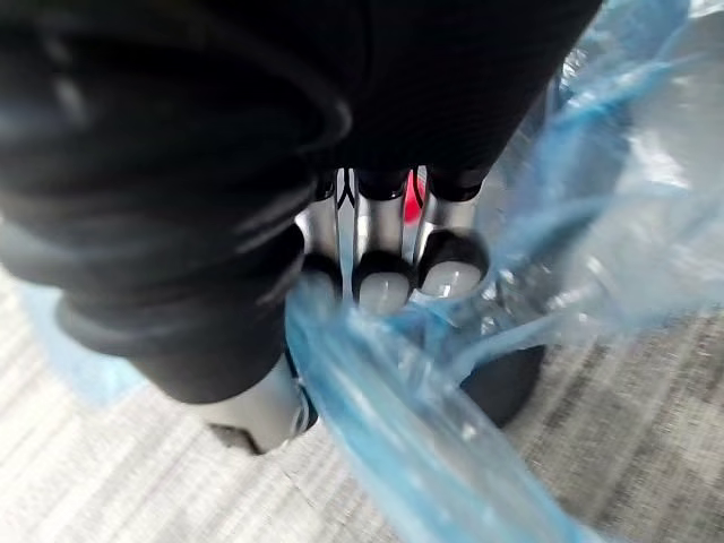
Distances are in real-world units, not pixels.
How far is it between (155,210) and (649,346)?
14.81 inches

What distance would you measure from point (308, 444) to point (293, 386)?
299 millimetres

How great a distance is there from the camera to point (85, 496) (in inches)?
17.70

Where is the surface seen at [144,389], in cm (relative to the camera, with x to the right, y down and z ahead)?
(-30.5, 15.2, 50.2)

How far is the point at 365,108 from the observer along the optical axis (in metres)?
0.066

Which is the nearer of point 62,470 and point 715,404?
point 715,404

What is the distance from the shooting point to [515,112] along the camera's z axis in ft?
0.238

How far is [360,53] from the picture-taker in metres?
0.056

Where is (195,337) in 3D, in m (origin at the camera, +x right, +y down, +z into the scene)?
(-0.030, 0.010, 0.066)

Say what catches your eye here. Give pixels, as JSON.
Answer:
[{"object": "bin", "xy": [506, 384]}]

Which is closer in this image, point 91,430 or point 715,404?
point 715,404

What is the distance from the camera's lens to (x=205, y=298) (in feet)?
0.208

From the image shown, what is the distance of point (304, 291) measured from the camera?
0.127 metres

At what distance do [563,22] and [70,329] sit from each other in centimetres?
10.1

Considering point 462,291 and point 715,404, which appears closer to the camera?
point 462,291

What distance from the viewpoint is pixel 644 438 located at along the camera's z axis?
0.882ft

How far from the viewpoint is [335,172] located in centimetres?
9.9
